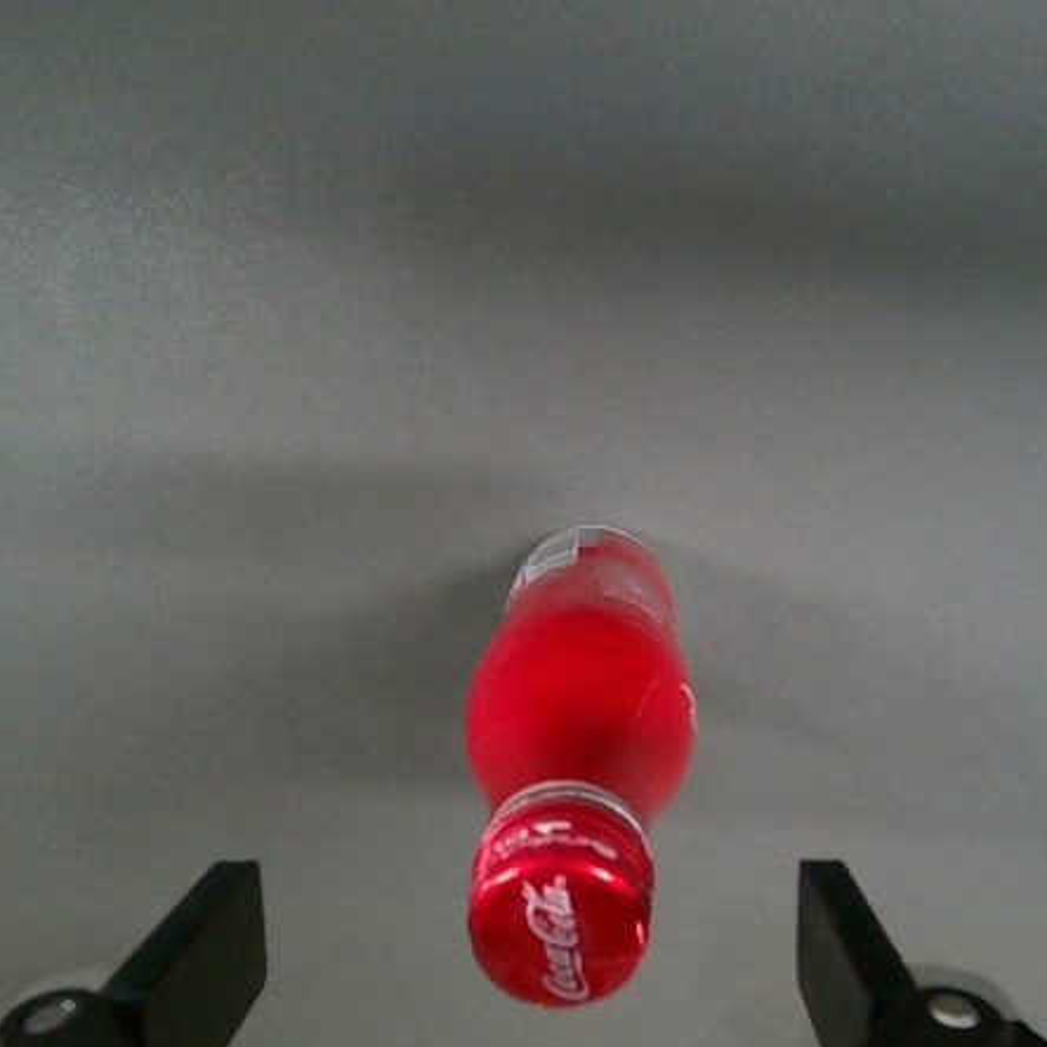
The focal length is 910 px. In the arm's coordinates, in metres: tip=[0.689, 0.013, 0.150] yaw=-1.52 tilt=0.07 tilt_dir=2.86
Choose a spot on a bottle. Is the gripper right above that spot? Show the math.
Bottle: pixel (578, 706)
Going straight down, the gripper lands at: (519, 879)
Gap right in the image ≈ 0.010 m
Gap up in the image ≈ 0.027 m
Image right, in the arm's axes = (cos(yaw), sin(yaw)) = (cos(-1.52), sin(-1.52)) = (0.051, -0.999)
Image up, in the arm's axes = (-sin(yaw), cos(yaw)) = (0.999, 0.051)
Move = gap right × image right + gap up × image up = 0.010 × (0.051, -0.999) + 0.027 × (0.999, 0.051) = (0.027, -0.009) m
Target = tip + move = (0.689, 0.013) + (0.027, -0.009) = (0.716, 0.004) m
Distance to move = √(0.027² + (-0.009)²) = 0.028 m
Lined up (within 0.02 m)? 0.028 ≥ 0.02, so no
